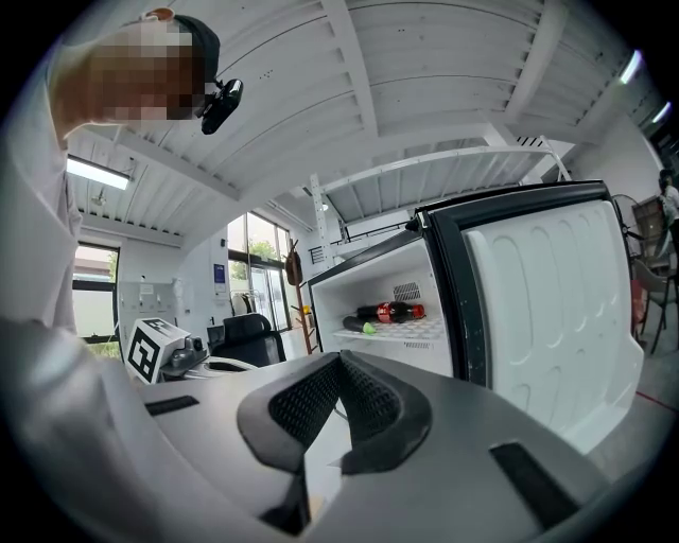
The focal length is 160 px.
the spot at pixel 452,322 depth estimate = 0.14 m
the spot at pixel 468,353 depth (from camera) = 0.12 m
extra depth of the spot at pixel 292,270 over the spot at pixel 381,173 = 0.37 m
the spot at pixel 227,196 compared to the spot at pixel 281,283, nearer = the spot at pixel 227,196
